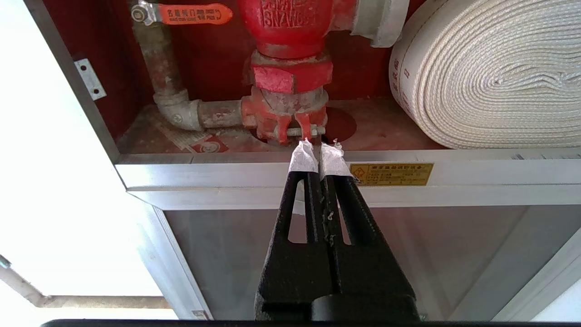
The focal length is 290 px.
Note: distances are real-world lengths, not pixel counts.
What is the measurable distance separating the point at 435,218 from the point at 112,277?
3.160ft

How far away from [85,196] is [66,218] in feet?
0.37

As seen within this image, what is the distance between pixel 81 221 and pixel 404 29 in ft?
2.72

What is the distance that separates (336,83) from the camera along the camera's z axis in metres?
0.43

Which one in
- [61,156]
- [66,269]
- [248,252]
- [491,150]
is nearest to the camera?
[491,150]

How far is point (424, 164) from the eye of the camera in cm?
31.3

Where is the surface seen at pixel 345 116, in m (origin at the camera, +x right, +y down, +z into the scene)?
(0.077, -0.067, 0.410)

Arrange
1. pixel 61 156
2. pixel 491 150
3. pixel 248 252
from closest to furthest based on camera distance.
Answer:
pixel 491 150, pixel 248 252, pixel 61 156

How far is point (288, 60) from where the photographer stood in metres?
0.30

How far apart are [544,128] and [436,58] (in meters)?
0.15

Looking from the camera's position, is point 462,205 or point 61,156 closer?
point 462,205

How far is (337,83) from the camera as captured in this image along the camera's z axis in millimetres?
431

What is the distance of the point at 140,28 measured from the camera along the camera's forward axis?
30.1cm

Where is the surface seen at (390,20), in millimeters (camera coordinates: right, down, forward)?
(91, -132, 265)

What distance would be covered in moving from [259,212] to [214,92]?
7.84 inches

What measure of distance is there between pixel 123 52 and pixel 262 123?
0.723ft

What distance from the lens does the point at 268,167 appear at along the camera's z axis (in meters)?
0.32

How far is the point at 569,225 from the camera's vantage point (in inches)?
14.70

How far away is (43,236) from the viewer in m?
0.78

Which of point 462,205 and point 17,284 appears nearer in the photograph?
point 462,205

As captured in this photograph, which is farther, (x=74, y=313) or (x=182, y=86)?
(x=74, y=313)

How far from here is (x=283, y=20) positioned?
0.26m

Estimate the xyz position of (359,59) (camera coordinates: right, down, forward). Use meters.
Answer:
(0.095, -0.146, 0.405)
